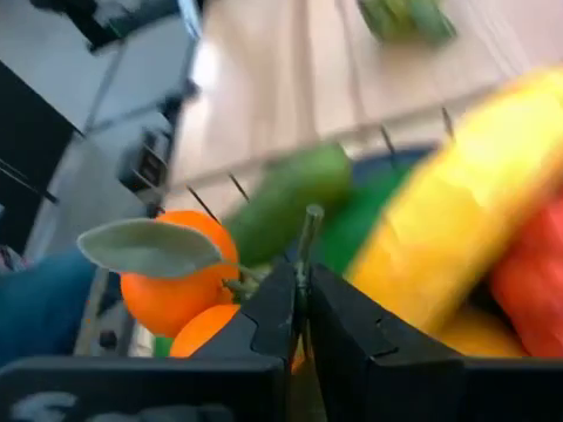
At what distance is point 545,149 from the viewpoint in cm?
11.6

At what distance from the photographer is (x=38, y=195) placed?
6.662 ft

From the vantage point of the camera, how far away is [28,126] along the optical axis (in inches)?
81.68

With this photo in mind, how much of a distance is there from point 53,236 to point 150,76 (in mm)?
1184

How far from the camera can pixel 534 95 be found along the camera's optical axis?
4.89 inches

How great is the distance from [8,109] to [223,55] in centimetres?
204.2

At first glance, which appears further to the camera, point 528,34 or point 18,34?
point 18,34

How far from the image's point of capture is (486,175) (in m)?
0.116

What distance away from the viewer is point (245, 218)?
7.53 inches

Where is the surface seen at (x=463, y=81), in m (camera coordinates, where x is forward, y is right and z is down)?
(0.339, 0.159, -0.114)

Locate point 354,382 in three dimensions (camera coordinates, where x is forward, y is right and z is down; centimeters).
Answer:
(6.6, 1.3, 3.0)

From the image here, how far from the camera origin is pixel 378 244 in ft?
0.439

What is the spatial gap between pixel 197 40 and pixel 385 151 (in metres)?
0.406

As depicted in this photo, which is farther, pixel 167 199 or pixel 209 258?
pixel 167 199

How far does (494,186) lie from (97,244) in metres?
0.118

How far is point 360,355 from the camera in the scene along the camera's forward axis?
0.203ft

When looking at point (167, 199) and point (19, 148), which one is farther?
point (19, 148)
